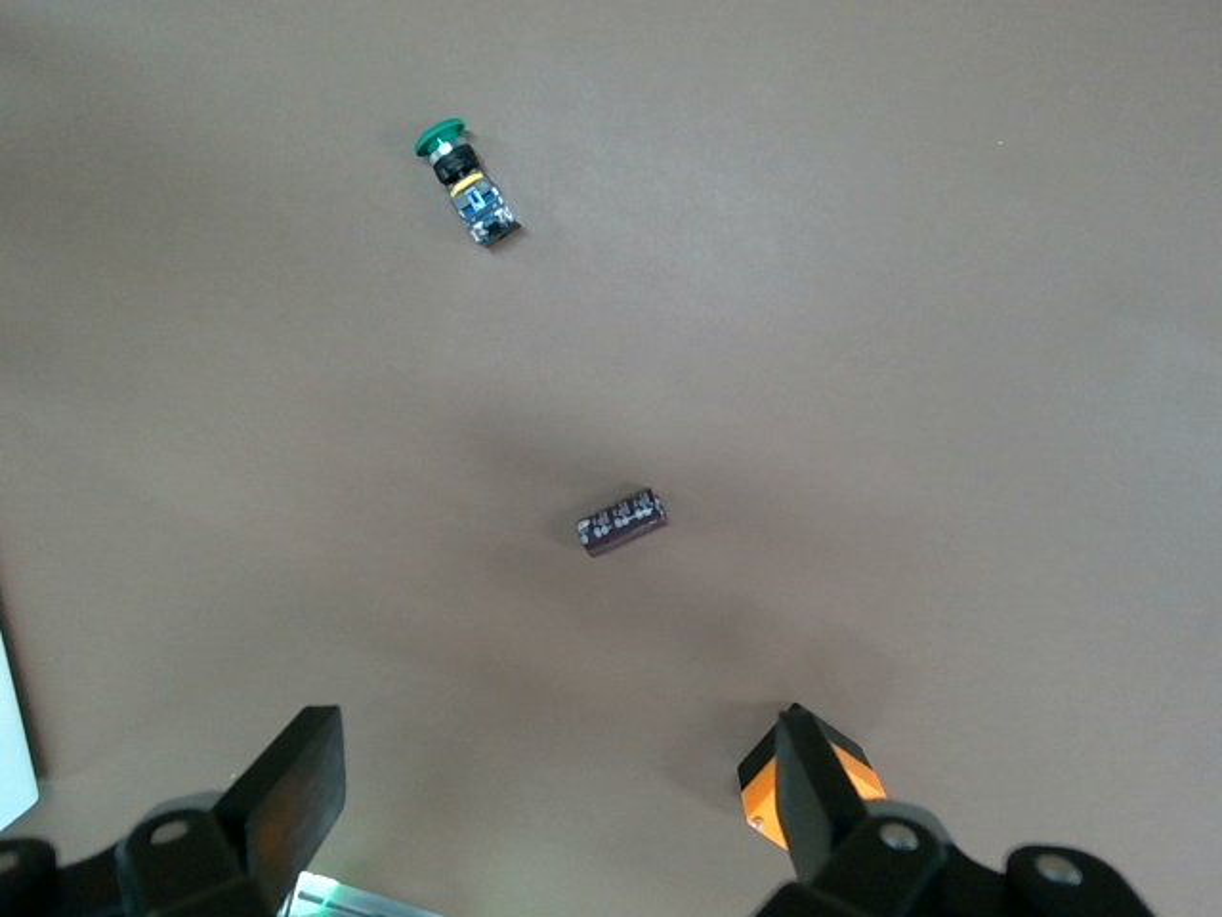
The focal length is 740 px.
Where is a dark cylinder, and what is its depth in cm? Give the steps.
Position in the image: (623, 522)
Edge pixels: (581, 542), (662, 502)
Size in the image = √((662 - 581)² + (542 - 502)²) = 90 px
True size ≈ 6.5 cm
Depth = focal length × true size / size in the image = 740 × 6.5 / 90 = 53.4 cm
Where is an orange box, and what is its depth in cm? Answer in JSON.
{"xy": [758, 801], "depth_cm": 54.4}
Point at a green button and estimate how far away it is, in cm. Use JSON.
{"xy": [466, 186], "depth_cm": 48.2}
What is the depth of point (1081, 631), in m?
0.56
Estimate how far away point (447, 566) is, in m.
0.57
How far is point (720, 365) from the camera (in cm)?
53.2
